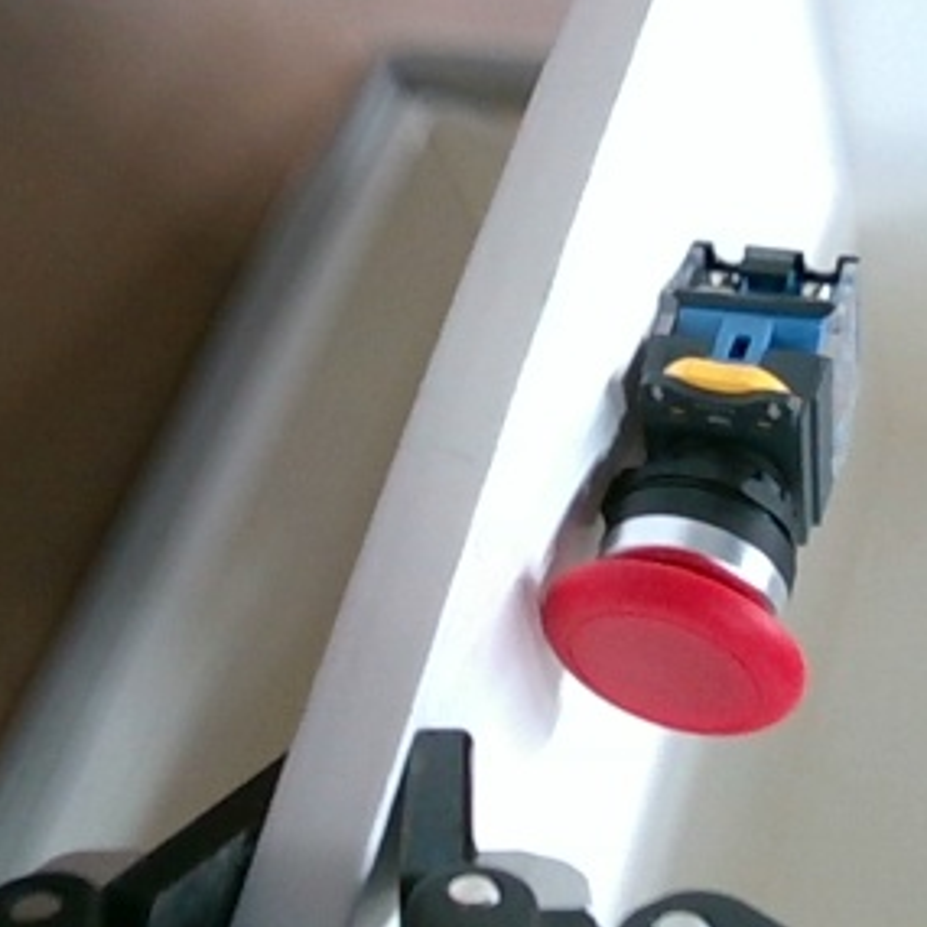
<question>Tell me how far into the scene the red-capped button sits, measured from the camera. Reply in plain English.</question>
<answer>Its depth is about 0.182 metres.</answer>
<question>What width must the gripper clear to close on the red-capped button? Reply in plain English.</question>
<answer>Maybe 0.038 metres.</answer>
